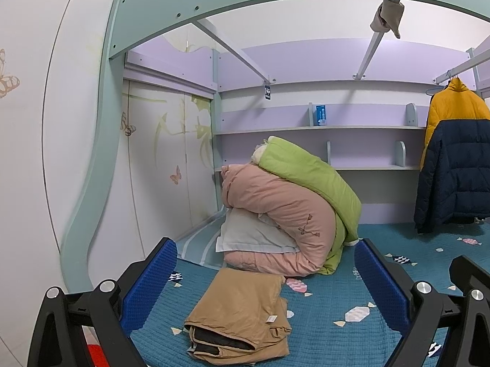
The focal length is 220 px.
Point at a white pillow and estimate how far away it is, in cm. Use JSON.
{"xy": [247, 238], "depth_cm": 90.8}
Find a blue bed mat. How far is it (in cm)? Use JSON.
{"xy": [338, 361], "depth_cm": 41.6}
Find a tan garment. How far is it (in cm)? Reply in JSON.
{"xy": [242, 317], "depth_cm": 49.1}
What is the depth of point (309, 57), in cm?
123.8
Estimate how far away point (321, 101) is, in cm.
130.0
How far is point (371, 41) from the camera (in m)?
0.687
